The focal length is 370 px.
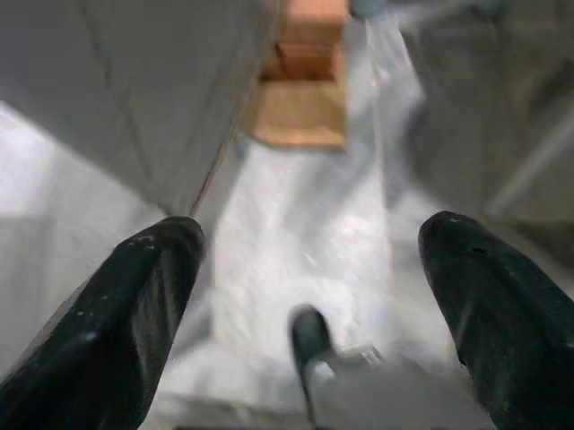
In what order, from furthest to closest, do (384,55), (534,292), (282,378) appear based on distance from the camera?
(384,55) > (282,378) > (534,292)

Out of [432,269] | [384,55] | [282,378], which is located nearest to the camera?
[432,269]

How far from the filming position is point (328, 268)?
65.3 cm

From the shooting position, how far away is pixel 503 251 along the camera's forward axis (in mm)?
72

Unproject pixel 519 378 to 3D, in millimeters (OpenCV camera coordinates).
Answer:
(40, 29, 63)

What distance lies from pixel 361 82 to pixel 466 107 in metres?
0.255

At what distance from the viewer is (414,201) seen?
2.258 ft

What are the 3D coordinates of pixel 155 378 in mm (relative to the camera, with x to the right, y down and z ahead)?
(-27, 34, 75)

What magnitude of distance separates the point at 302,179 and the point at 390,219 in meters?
0.181

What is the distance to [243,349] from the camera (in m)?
0.629

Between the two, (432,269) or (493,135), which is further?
(493,135)

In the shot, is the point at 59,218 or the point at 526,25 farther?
the point at 526,25

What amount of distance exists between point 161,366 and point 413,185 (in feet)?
2.244

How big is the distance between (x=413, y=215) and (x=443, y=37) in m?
0.466

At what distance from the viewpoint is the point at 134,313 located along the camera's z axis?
62 mm

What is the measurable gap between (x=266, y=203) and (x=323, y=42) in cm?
30.3

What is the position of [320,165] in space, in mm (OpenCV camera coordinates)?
(62, -96, 703)

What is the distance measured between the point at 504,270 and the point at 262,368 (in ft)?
2.011

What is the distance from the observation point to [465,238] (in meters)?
0.079

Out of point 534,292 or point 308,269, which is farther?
point 308,269

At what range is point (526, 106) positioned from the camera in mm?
833

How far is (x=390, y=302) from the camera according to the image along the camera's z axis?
0.634 m

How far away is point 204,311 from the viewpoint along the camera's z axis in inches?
25.50
